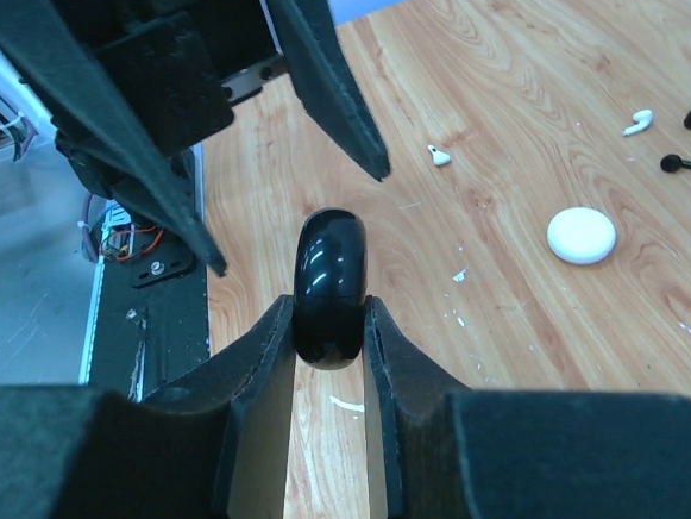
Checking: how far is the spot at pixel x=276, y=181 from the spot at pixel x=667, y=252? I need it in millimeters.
Close to 373 mm.
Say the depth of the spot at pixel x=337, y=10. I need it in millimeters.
The spot at pixel x=337, y=10 sits about 684 mm away.
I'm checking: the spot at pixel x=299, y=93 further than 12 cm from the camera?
Yep
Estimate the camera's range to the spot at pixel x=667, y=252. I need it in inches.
Somewhere near 13.7 in.
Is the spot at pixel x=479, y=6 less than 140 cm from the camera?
Yep
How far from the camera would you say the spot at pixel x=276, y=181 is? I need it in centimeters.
Maybe 51.5 cm.
